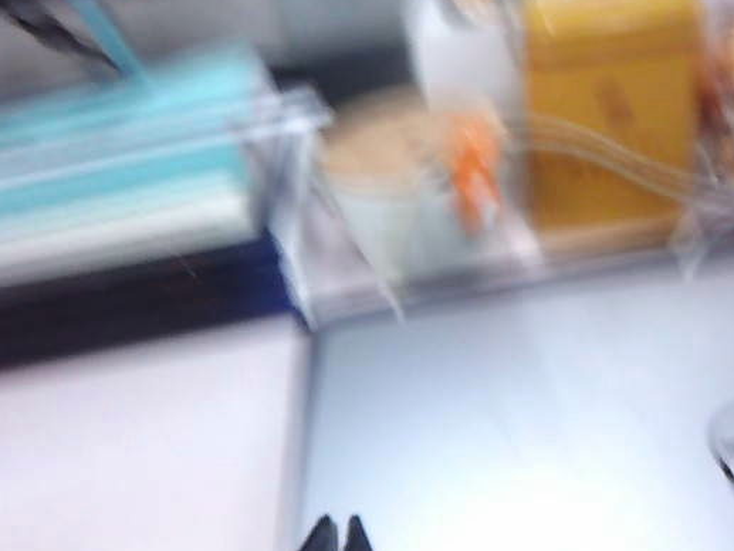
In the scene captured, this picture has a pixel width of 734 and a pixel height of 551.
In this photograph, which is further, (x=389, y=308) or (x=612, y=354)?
(x=389, y=308)

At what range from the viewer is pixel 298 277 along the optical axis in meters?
0.35

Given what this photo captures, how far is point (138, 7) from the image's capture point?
51.3 centimetres

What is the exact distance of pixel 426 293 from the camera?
1.101 ft

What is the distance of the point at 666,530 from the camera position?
19.7 cm

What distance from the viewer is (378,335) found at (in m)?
0.30

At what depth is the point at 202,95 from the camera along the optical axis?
0.44 m

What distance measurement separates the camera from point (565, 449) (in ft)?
0.75

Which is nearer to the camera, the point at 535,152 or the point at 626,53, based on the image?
the point at 626,53

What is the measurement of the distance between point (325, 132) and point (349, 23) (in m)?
0.19

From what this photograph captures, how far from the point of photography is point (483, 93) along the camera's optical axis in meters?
0.39

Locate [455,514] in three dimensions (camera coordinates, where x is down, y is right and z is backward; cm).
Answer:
(8.1, 3.0, -21.8)

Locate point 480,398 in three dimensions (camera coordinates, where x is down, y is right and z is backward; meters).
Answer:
(0.050, 0.046, -0.259)

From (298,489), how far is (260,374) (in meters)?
0.08

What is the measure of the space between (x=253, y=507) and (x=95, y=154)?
0.22 metres

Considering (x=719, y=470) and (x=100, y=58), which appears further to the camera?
(x=100, y=58)

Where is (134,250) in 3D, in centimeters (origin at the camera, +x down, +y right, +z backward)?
(-1.4, -12.9, -37.0)

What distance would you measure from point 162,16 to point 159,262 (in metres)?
0.25

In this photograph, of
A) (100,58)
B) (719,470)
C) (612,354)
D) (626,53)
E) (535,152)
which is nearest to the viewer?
(719,470)

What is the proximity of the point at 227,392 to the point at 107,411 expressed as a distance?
0.205 feet

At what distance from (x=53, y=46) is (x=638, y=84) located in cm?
40.3

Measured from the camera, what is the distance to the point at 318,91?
0.55m

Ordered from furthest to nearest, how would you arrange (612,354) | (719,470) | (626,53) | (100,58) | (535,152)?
(100,58), (535,152), (626,53), (612,354), (719,470)
